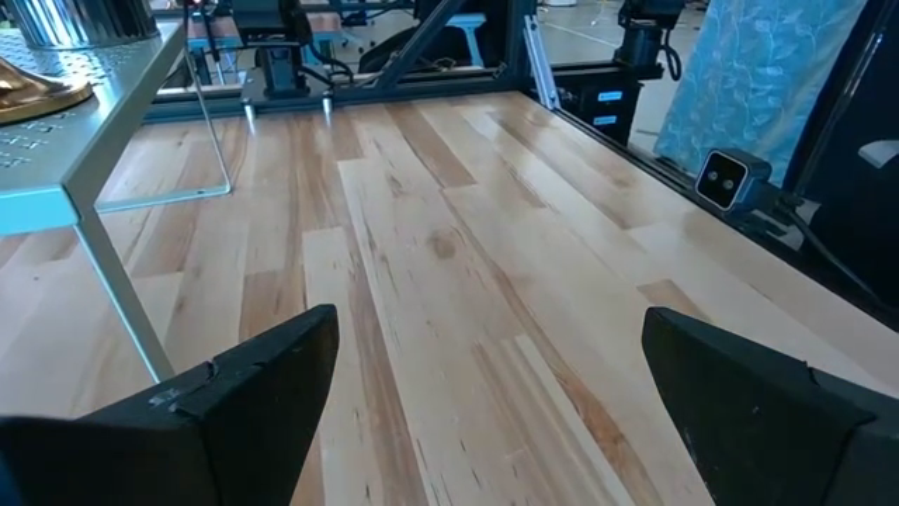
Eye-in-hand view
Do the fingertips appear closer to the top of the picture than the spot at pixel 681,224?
no

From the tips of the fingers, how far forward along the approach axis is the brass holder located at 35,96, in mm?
85

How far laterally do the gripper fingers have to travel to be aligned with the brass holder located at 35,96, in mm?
left 169

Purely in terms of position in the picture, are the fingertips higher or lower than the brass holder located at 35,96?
lower

